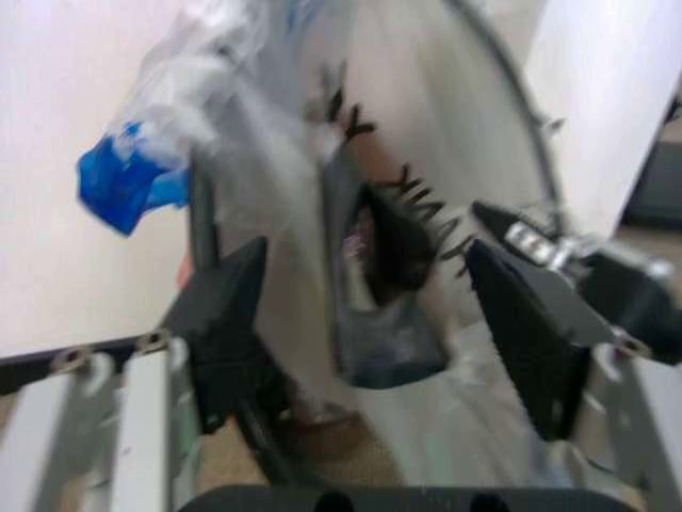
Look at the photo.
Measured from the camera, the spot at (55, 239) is 44.2 centimetres away.
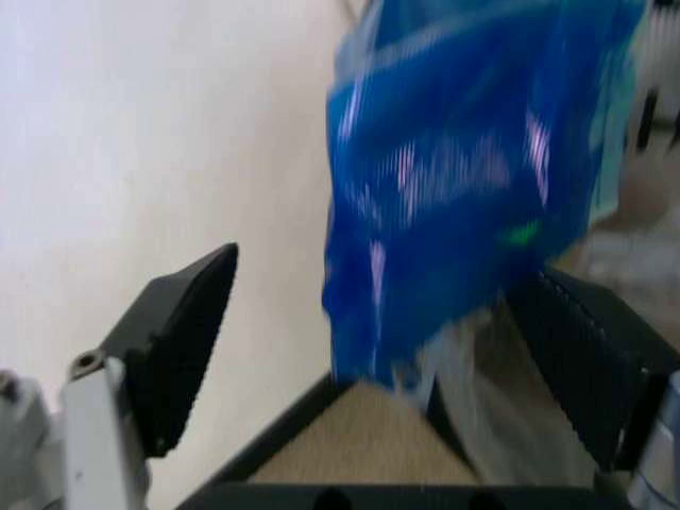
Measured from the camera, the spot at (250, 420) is 59.8 centimetres away.
